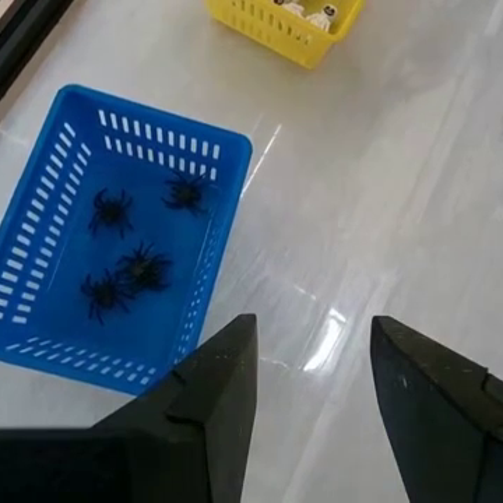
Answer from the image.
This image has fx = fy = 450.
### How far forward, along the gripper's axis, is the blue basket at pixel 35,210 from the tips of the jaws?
Approximately 14.8 cm

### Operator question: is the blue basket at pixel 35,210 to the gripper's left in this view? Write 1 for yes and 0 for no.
1

